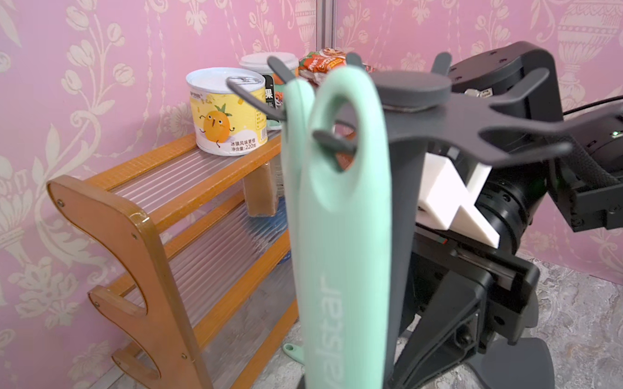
Q1. Compared with the spot at pixel (3, 313), is the spot at pixel (614, 333) farther from the camera? Answer yes or no.
A1. yes

Q2. How far off is the spot at pixel (3, 313) from the spot at pixel (452, 275)? Round it.
A2. In the real scene, the spot at pixel (452, 275) and the spot at pixel (3, 313) are separated by 18 inches, point to point.

Q3. The spot at pixel (490, 30) — depth? Round it.
A3. The camera depth at the spot at pixel (490, 30) is 22 inches.

Q4. depth from camera for the spot at pixel (496, 306)
Round it.
A4. Measured from the camera, the spot at pixel (496, 306) is 7 inches away.

Q5. Does the gap between the lens and the spot at pixel (452, 275) exceed 9.1 inches? Answer yes or no.
A5. no

Q6. whats closer to the camera the spot at pixel (320, 7) or the spot at pixel (401, 385)
A6. Between the spot at pixel (401, 385) and the spot at pixel (320, 7), the nearer to the camera turns out to be the spot at pixel (401, 385).

Q7. Give an estimate of the distance between the spot at pixel (320, 7) and the spot at pixel (496, 306). Round it.
A7. In the real scene, the spot at pixel (320, 7) and the spot at pixel (496, 306) are separated by 26 inches, point to point.

